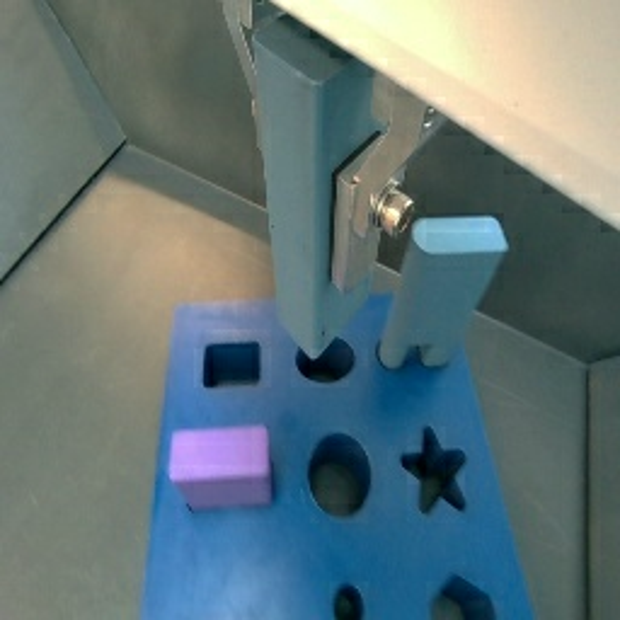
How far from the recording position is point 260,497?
0.229 meters

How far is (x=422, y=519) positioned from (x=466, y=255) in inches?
5.04

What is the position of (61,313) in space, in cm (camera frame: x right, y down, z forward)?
(-22.9, 0.3, 35.6)

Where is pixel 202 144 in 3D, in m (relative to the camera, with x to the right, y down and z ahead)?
(-0.112, -0.138, 0.419)

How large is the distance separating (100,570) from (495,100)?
0.315 metres

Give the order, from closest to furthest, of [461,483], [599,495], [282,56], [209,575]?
[282,56]
[209,575]
[461,483]
[599,495]

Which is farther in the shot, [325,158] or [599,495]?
[599,495]

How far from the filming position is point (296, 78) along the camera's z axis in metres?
0.101

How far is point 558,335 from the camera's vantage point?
34.8 centimetres

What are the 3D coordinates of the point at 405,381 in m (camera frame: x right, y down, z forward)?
(0.077, 0.040, 0.281)

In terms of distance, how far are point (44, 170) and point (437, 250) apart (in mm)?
405

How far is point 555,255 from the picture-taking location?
30.9cm

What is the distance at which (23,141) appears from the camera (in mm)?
385

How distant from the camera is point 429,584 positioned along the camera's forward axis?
224 millimetres

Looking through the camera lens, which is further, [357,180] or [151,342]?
[151,342]

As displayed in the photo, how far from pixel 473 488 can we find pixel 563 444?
12.6cm

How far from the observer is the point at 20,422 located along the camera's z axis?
309 mm

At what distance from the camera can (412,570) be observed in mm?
227

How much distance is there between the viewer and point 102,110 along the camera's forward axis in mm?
442

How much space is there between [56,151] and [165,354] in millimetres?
224

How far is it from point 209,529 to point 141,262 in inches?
9.11

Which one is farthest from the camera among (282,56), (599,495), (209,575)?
(599,495)
